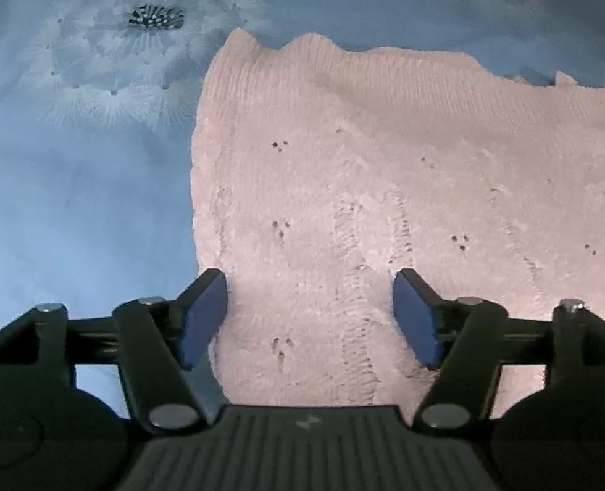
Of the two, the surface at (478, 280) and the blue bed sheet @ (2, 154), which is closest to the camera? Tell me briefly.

Closer: the surface at (478, 280)

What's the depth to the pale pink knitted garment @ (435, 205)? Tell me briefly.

About 7.8 inches from the camera.

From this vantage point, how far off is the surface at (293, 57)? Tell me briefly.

I'd estimate 10.3 inches.

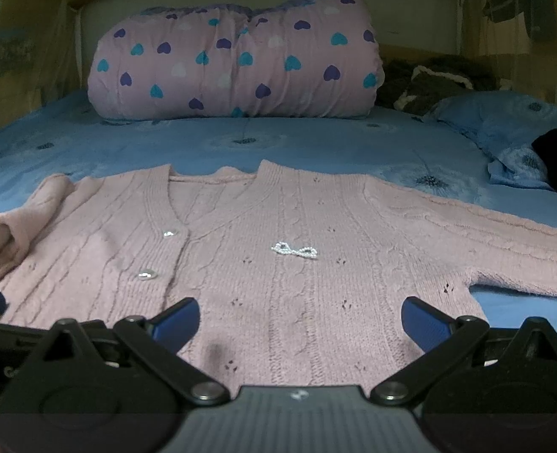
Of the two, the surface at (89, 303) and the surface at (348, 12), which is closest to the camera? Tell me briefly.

Closer: the surface at (89, 303)

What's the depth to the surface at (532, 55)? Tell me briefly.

About 25.6 inches from the camera.

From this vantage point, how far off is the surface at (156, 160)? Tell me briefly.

I'd estimate 21.9 inches.

